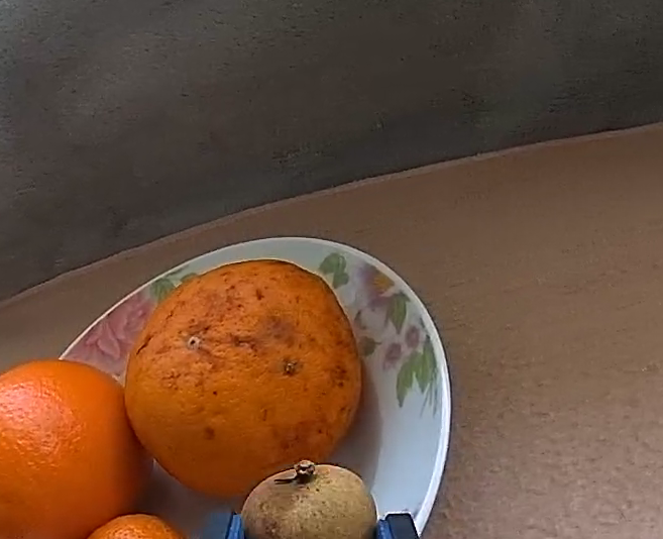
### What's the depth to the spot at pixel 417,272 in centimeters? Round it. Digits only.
24

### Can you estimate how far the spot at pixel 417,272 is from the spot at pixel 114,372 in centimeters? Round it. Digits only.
13

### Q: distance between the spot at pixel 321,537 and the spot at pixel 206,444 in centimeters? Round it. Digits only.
6

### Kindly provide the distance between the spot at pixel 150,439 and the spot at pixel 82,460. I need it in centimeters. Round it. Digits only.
2

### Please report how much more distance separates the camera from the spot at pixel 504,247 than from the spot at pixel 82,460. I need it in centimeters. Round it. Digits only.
6

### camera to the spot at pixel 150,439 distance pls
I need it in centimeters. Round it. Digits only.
17

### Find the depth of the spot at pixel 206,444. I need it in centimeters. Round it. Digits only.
16

